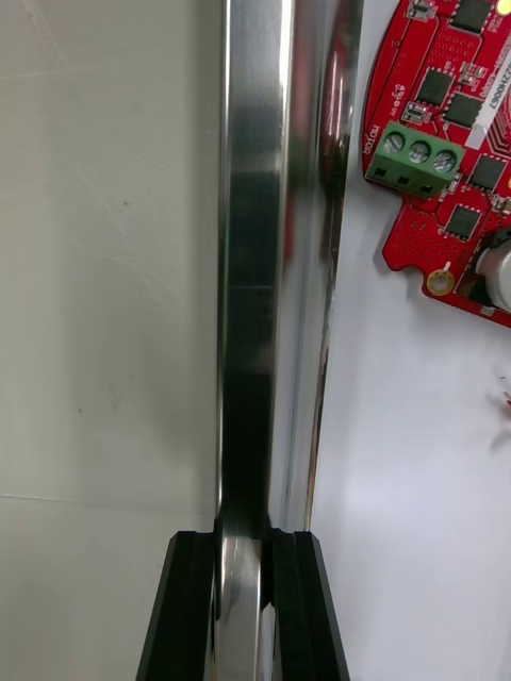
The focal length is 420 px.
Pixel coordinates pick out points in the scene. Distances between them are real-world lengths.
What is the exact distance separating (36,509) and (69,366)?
0.052m

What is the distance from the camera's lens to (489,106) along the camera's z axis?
0.084 metres

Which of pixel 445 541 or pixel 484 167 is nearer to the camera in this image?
pixel 484 167

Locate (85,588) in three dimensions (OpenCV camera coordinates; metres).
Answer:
(-0.055, 0.085, 0.141)

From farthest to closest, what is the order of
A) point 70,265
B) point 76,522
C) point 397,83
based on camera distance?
point 76,522 → point 70,265 → point 397,83

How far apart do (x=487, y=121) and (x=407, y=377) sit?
5.9cm

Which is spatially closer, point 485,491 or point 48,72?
point 48,72

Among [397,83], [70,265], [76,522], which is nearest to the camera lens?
[397,83]

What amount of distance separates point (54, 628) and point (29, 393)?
9.3 cm

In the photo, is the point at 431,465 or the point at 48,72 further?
the point at 431,465

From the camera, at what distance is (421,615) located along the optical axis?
5.21 inches

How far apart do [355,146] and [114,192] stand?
56mm

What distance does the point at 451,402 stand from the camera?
0.358 feet

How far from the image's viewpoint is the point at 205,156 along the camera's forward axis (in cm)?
9.6

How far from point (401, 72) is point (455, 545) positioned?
0.410 ft

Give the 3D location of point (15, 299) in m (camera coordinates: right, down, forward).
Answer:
(-0.060, -0.011, 0.109)

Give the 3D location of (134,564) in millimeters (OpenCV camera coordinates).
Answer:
(-36, 73, 136)

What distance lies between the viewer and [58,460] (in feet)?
0.409

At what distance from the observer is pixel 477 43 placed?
81 mm

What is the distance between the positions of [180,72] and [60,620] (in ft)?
0.575

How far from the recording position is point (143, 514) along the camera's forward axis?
0.129 meters

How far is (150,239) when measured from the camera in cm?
10.3

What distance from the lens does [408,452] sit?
114mm
